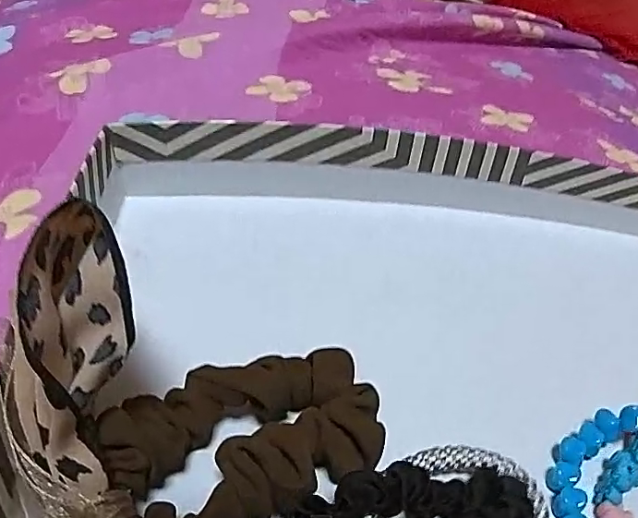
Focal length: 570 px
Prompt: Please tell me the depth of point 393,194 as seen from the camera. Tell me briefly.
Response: Around 0.247 metres.

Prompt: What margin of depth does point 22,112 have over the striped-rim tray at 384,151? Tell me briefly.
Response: The gap is 0.055 metres.

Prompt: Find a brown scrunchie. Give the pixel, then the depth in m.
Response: 264,433, 0.137 metres

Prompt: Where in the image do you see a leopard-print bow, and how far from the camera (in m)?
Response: 75,313, 0.111 metres

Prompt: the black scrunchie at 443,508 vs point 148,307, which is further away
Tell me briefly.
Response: Point 148,307, it's more distant.

